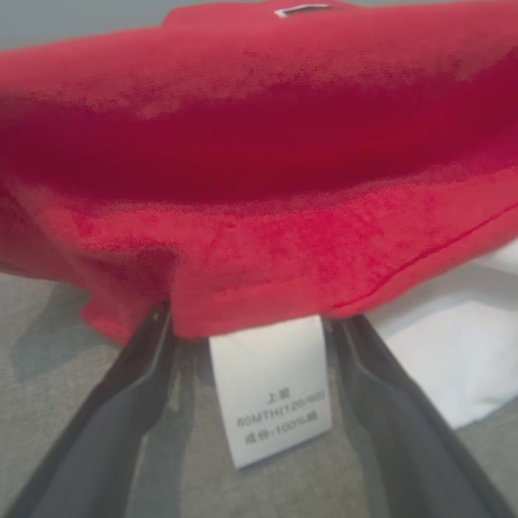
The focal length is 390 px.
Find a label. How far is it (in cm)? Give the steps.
Pixel: (272, 389)
Edges: (219, 404), (328, 381)
Size in the image = sqrt((328 - 219)^2 + (404 - 381)^2) = 111 px
Actual size: about 2.5 cm
Depth = focal length * actual size / size in the image = 390 * 2.5 / 111 = 8.8 cm
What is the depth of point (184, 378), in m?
0.107
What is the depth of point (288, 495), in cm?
8.8
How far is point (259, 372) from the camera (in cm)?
8.6
